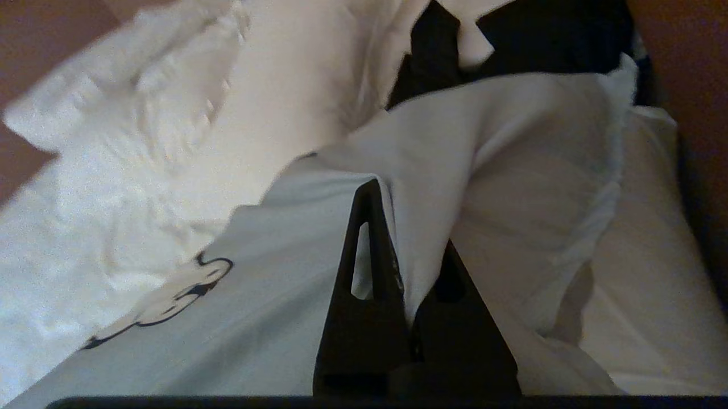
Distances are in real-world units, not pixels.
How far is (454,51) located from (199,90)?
603 millimetres

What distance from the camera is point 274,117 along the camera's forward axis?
73.8 cm

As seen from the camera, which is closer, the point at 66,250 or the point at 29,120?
the point at 66,250

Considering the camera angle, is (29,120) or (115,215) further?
(29,120)

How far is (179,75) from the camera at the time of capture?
95.3 centimetres

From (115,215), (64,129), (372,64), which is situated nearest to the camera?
(372,64)

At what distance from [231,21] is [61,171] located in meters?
0.72

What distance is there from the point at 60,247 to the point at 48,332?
1.071 ft

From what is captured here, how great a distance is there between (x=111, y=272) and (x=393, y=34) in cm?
91.5

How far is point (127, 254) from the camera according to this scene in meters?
0.88

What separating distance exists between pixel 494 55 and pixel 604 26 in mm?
190

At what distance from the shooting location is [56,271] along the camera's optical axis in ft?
3.08

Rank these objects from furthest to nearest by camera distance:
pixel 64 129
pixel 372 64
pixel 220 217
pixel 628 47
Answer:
pixel 64 129, pixel 372 64, pixel 220 217, pixel 628 47

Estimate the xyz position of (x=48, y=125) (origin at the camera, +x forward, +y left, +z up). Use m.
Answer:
(1.286, 1.119, 0.288)

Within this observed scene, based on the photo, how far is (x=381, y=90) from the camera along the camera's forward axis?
35.72 inches

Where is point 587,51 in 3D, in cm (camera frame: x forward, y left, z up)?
(64.8, -39.6, 27.6)

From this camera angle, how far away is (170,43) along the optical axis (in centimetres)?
138.4

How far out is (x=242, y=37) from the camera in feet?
3.21

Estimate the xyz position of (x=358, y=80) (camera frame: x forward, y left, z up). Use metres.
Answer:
(0.838, 0.017, 0.289)

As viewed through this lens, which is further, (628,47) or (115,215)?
(115,215)

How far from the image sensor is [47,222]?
1143mm

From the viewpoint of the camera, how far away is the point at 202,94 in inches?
34.48

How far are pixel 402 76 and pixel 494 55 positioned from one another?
0.24 metres
